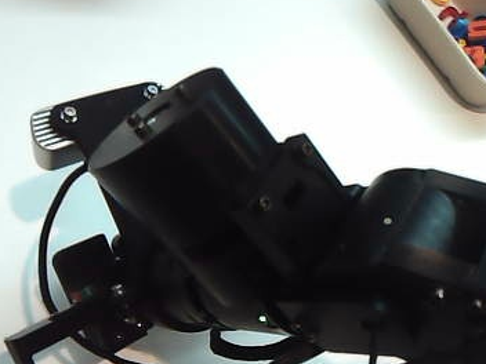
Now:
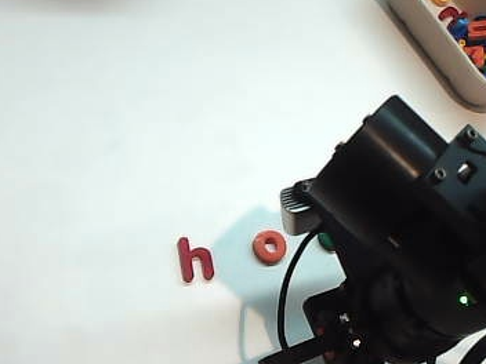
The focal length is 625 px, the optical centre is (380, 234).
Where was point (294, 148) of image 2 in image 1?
hidden
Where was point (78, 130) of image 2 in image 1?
hidden
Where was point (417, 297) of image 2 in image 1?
moved
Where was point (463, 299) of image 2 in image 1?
moved
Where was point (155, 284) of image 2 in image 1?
hidden
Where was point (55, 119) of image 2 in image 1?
hidden
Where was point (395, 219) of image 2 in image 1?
moved
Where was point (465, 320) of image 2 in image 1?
moved
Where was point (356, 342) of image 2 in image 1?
moved
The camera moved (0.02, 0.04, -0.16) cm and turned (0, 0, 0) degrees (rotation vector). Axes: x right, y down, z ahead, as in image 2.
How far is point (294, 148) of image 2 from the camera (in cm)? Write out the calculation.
In image 1: hidden, so can't triangulate
Depth by eye ~ 50.9 cm
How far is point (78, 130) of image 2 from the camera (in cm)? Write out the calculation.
In image 1: hidden, so can't triangulate
Depth by eye ~ 44.2 cm
